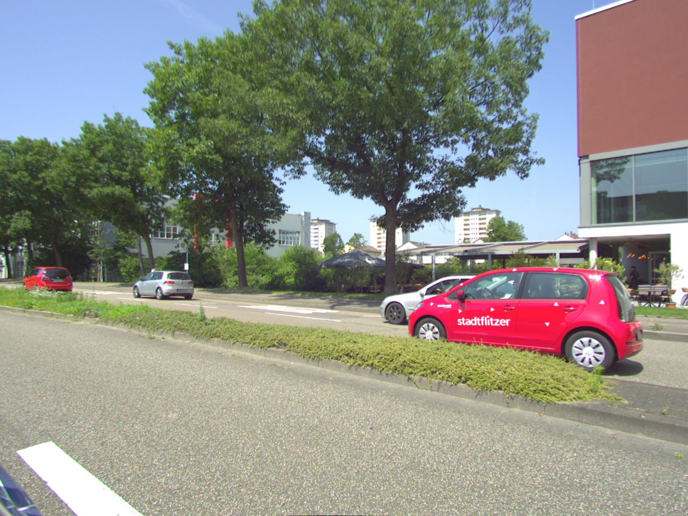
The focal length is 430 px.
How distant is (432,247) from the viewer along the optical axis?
34.9 metres

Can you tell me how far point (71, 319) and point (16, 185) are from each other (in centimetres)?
4298

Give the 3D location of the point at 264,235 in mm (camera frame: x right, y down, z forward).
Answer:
(-5550, -1539, 29661)

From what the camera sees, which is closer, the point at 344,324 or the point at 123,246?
the point at 344,324

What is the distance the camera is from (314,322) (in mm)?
12135

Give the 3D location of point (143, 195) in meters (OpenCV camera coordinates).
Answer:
(-17.03, -5.10, 35.86)

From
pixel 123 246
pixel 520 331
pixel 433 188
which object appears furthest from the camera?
pixel 123 246

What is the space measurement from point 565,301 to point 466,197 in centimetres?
1605

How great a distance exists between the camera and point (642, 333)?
5538 mm

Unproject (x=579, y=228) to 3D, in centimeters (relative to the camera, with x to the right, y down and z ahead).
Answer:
(1195, -147, 2212)

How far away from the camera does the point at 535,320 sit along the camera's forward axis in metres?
6.36

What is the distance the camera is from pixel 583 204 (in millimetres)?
22149

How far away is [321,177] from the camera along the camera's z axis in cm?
2523

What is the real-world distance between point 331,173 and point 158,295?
10998mm

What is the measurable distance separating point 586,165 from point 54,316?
23.7 m

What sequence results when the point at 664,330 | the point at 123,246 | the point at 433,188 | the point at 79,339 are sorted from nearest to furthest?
1. the point at 664,330
2. the point at 79,339
3. the point at 433,188
4. the point at 123,246

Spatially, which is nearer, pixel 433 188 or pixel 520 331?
pixel 520 331

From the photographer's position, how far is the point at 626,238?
886 inches

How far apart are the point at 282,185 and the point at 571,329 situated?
81.8 feet

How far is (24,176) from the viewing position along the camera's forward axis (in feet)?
147

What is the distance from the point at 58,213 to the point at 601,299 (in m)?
56.5

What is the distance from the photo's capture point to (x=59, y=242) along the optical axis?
50350 mm

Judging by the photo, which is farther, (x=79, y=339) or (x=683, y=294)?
(x=79, y=339)
